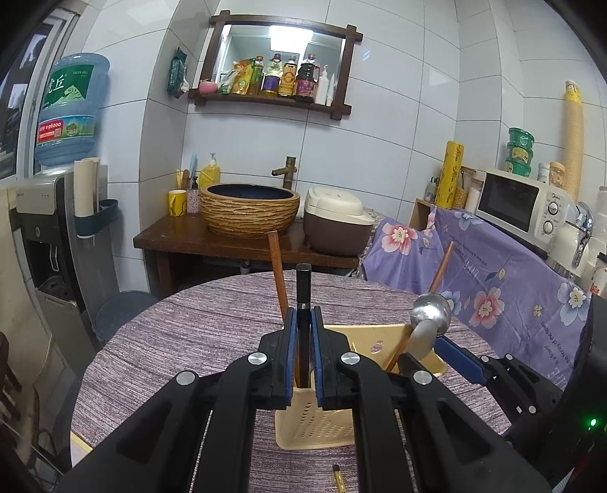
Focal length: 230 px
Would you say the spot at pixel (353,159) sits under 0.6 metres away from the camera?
No.
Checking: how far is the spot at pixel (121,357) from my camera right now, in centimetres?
24.9 centimetres.
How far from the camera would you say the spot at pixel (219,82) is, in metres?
0.800 metres.
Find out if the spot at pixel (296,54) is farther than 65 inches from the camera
No.
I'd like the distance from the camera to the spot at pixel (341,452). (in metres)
0.201 metres.
